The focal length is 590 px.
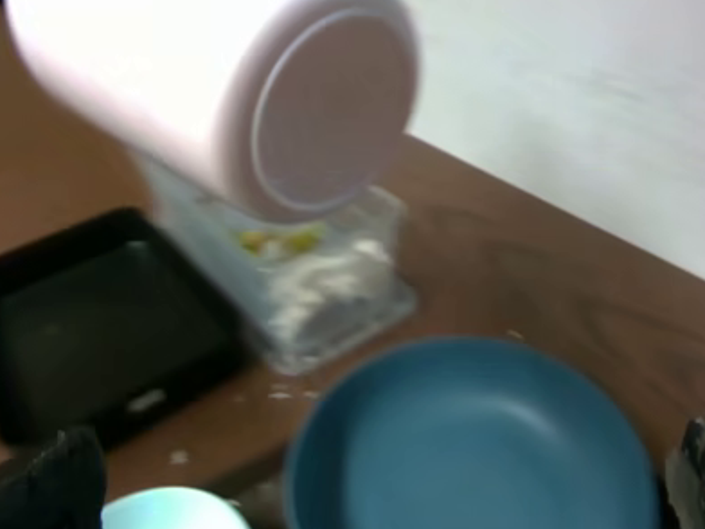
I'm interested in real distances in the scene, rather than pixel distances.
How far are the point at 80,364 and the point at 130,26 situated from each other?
44.5cm

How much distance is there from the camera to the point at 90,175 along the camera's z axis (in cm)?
80.8

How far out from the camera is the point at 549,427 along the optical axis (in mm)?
378

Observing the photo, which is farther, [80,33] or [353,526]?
[353,526]

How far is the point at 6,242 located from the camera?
68.9cm

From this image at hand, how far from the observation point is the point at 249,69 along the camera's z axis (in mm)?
112

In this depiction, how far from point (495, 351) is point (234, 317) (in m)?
0.211

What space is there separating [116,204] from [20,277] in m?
0.169

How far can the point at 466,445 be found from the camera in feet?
1.272

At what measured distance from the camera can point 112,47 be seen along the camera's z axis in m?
0.125

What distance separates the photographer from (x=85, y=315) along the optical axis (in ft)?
1.821

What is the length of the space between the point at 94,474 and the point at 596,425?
323mm

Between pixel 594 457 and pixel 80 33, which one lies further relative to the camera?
pixel 594 457

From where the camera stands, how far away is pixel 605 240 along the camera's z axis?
1.841 ft

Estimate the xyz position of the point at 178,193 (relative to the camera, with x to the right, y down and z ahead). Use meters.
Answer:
(-0.149, -0.062, 0.512)

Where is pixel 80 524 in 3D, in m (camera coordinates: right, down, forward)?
(-0.042, 0.040, 0.091)

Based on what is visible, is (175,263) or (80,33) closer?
(80,33)
